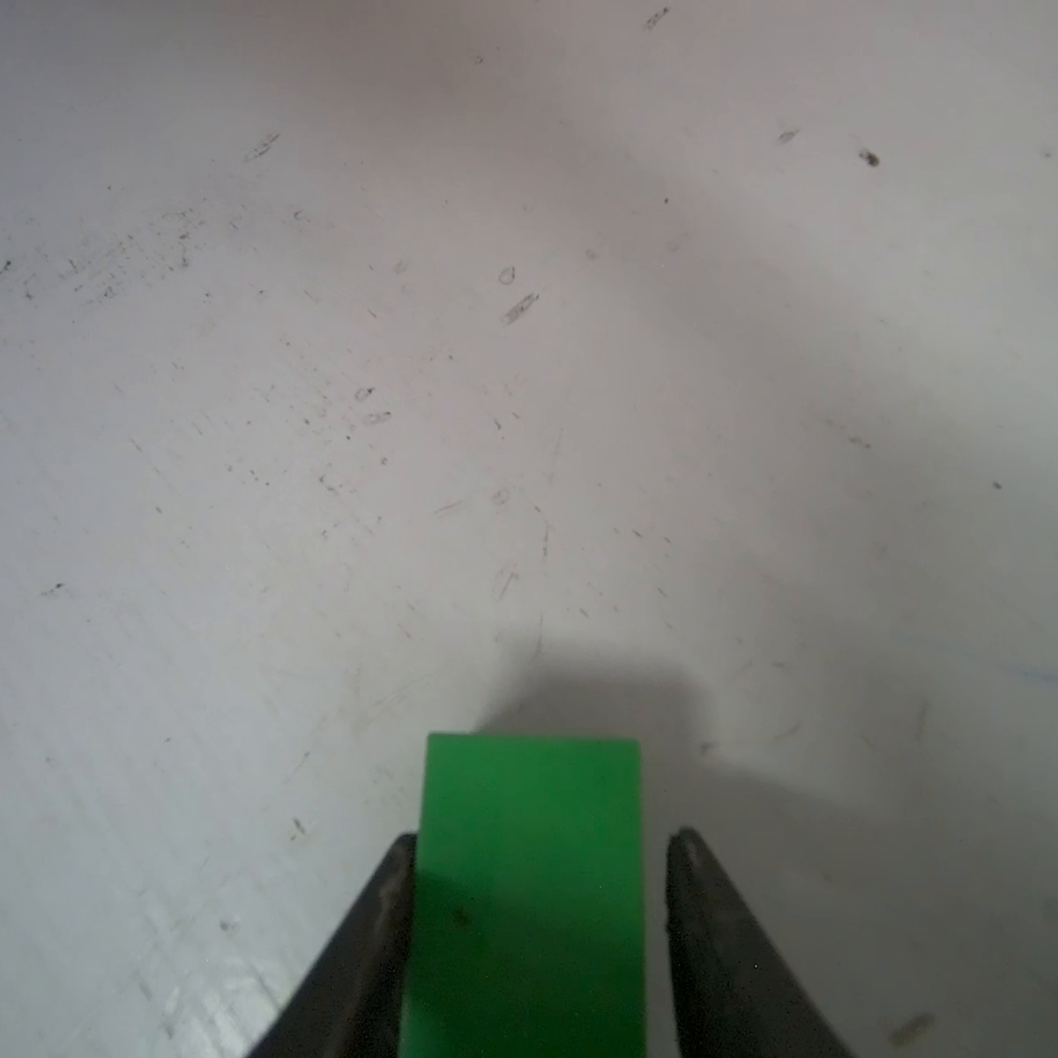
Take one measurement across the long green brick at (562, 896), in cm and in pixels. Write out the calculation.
Actual size ≈ 3.1 cm
Opposite edges: (414, 896), (643, 896)
Apparent size = 643 - 414 = 229 px
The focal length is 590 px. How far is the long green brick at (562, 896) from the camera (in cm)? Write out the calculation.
Distance from the camera = focal length * actual size / apparent size = 590 * 3.1 / 229 = 8.0 cm
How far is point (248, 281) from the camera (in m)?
0.158
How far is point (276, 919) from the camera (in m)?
0.107
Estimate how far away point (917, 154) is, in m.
0.170
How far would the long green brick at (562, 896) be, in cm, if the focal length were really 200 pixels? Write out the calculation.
Distance from the camera = focal length * actual size / apparent size = 200 * 3.1 / 229 = 2.7 cm
